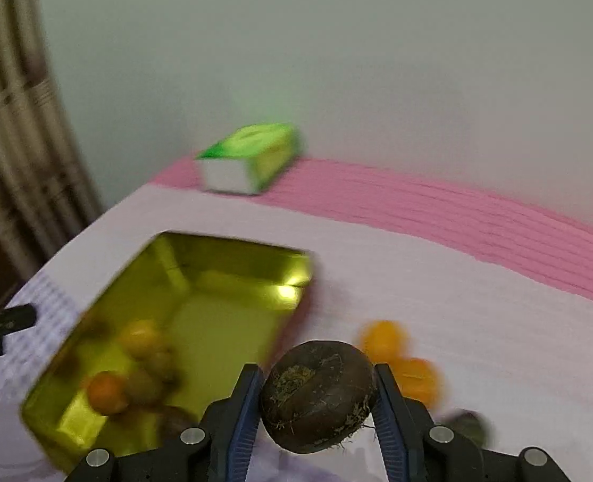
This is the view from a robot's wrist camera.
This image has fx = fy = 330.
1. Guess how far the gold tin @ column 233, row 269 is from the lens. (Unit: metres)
around 0.301 m
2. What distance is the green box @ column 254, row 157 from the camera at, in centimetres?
around 40.9 cm
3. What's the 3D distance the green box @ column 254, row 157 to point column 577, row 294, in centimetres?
around 40.0 cm
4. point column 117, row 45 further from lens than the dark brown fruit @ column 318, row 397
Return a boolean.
true
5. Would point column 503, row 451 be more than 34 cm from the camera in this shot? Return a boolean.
false
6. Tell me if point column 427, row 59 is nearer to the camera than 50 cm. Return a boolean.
true
